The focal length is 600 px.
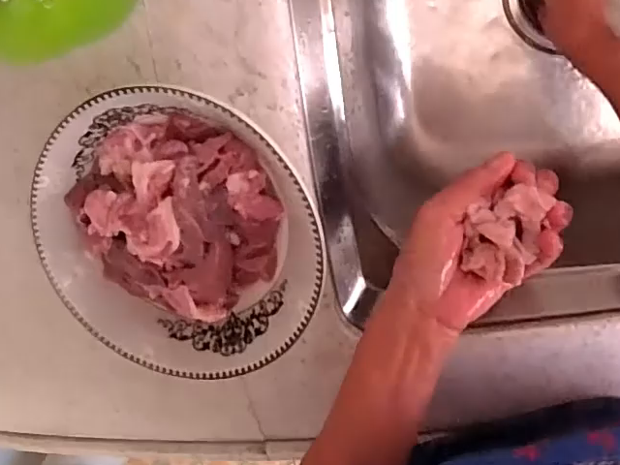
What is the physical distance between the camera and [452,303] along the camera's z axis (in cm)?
34.5

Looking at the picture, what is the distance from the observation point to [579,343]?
1.235 ft

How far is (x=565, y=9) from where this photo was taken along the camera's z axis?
41.8cm

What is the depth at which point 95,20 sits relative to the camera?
11.59 inches

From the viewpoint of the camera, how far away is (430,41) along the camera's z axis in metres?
0.512

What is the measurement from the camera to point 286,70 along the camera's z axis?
0.327 metres

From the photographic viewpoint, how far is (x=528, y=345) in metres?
0.385

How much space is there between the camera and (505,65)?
0.511 m
